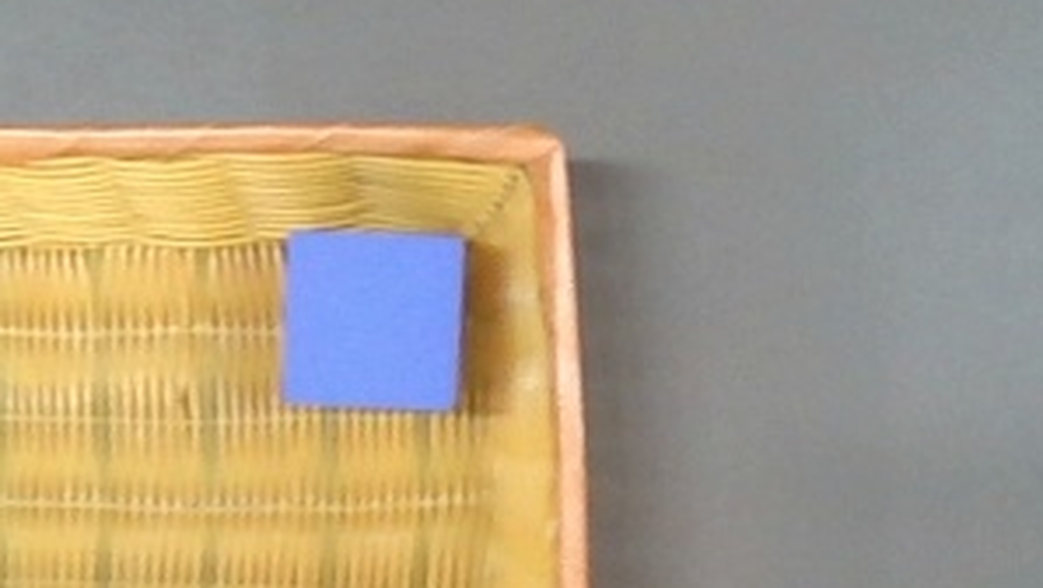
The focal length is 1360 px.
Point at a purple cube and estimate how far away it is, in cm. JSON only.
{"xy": [372, 295], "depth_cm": 46.7}
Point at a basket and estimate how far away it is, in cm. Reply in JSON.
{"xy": [64, 484], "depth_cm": 54.3}
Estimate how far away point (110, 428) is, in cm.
54.1
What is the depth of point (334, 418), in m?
0.532
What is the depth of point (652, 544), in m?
0.534
